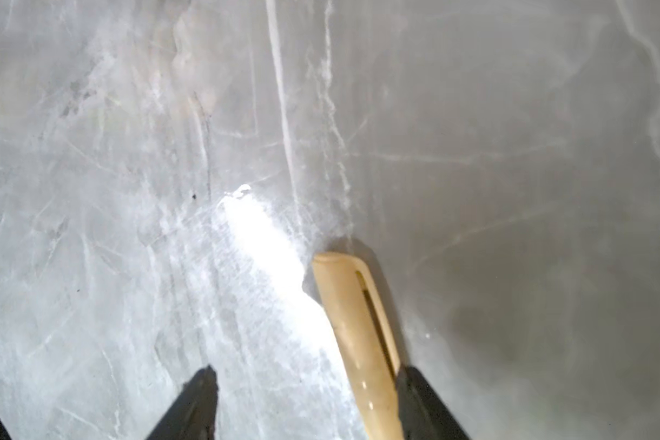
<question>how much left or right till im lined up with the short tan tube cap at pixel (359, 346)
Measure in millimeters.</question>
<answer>right 18mm</answer>
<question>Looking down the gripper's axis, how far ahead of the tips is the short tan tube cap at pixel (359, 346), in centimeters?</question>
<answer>1.9cm</answer>
